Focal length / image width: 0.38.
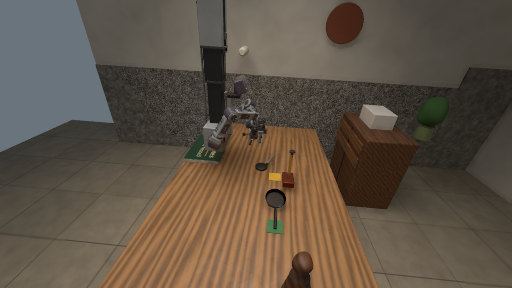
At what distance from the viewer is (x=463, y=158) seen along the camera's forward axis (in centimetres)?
326.9

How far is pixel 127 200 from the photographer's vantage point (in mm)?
2447

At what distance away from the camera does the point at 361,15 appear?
243.6 centimetres

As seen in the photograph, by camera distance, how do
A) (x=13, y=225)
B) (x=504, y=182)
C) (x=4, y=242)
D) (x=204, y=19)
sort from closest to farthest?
1. (x=204, y=19)
2. (x=4, y=242)
3. (x=13, y=225)
4. (x=504, y=182)

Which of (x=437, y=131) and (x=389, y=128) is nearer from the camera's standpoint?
(x=389, y=128)

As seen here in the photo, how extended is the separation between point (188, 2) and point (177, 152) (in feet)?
6.988

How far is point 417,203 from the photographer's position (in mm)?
2641

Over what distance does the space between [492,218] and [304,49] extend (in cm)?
308.6

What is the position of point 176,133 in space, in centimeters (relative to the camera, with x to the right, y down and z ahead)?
(-133.4, -17.6, 345.6)

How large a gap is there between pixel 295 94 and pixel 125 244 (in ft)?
8.772

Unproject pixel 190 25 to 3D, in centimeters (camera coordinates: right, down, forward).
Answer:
(-85.0, -153.8, 267.2)

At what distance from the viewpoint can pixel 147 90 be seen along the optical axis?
10.258ft

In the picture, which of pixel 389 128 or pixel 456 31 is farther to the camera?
pixel 456 31

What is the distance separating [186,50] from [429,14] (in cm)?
303.0

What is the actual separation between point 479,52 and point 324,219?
3093 mm

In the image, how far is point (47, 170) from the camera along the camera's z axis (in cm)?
285.2

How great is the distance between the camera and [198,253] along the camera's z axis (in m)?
1.128

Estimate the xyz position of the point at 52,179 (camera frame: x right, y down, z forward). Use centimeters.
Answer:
(-266.8, 46.5, 269.9)

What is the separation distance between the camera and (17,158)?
3.055m

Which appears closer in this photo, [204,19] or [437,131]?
[204,19]

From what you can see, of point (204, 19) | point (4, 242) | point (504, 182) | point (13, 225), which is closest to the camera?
point (204, 19)

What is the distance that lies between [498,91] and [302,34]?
8.992 feet

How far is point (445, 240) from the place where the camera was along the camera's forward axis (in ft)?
7.148
